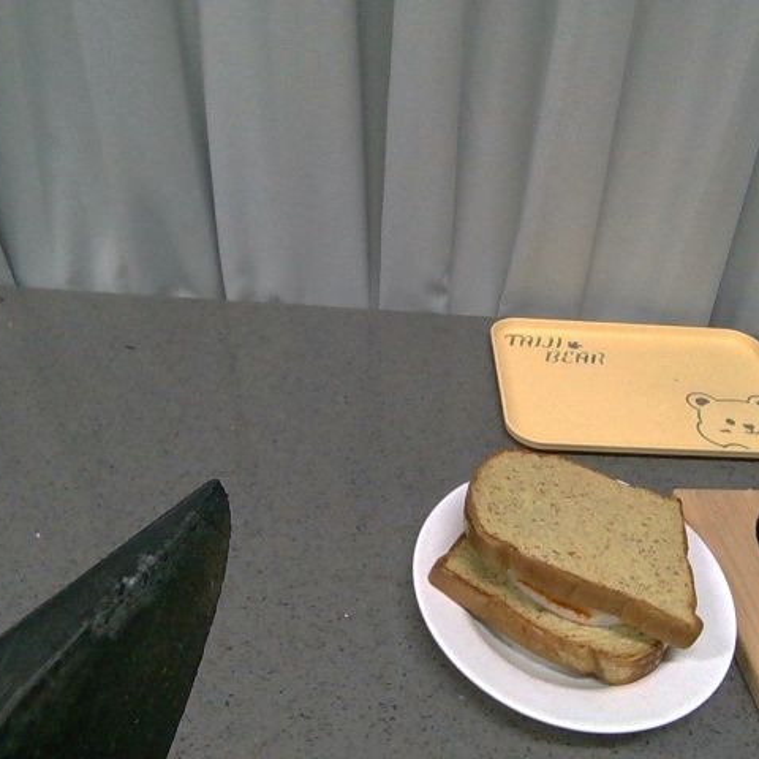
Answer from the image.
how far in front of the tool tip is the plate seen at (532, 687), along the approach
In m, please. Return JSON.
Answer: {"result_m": 0.134}
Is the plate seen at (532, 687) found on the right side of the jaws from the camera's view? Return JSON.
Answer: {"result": true}
